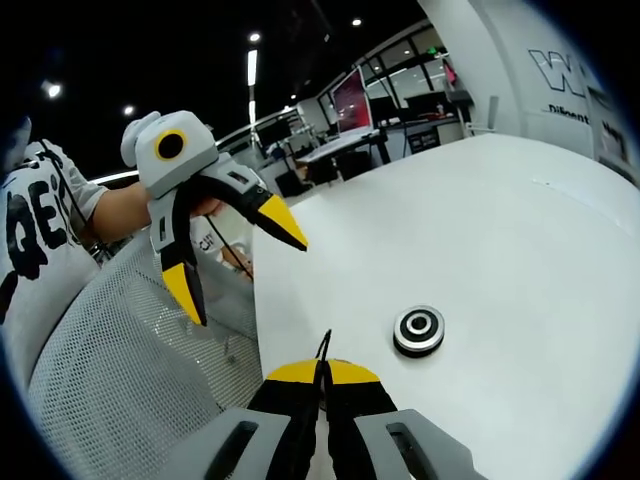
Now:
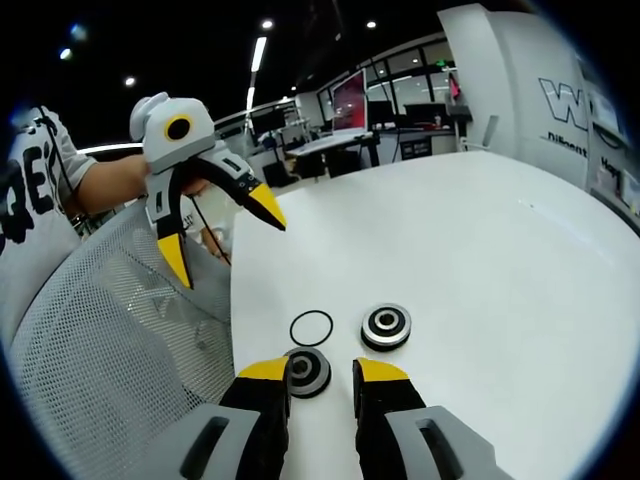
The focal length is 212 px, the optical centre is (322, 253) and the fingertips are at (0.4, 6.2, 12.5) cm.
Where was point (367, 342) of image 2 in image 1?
[400, 349]
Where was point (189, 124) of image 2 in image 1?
[182, 139]
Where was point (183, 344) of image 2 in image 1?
[213, 359]
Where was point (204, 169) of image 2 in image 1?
[210, 186]
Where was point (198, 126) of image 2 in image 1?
[193, 140]
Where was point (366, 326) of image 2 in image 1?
[398, 332]
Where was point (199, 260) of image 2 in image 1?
[220, 278]
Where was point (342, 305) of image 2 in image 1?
[370, 313]
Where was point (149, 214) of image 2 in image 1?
[153, 243]
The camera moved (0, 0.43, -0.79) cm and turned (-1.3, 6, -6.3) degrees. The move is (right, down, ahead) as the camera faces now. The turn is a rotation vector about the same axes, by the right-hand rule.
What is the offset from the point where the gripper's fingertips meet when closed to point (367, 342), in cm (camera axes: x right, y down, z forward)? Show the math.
In image 1: (400, 349)
Lens distortion: too large to triangulate
Depth ≈ 16.0 cm
Right of the camera ≈ 3.7 cm
Down from the camera ≈ 7.3 cm
From the fingertips = (right, down, depth) - fingertips = (3.7, 7.3, 16.0) - (0.4, 6.2, 12.5) = (3.3, 1.1, 3.5) cm
Is that point where the fingertips would close? no
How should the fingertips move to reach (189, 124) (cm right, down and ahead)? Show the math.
In image 1: (182, 139)
Lens distortion: too large to triangulate
Depth ≈ 13.8 cm
Right of the camera ≈ -12.2 cm
Down from the camera ≈ -11.8 cm
From the fingertips = (right, down, depth) - fingertips = (-12.2, -11.8, 13.8) - (0.4, 6.2, 12.5) = (-12.6, -18.0, 1.3) cm
Is that point where the fingertips would close? no
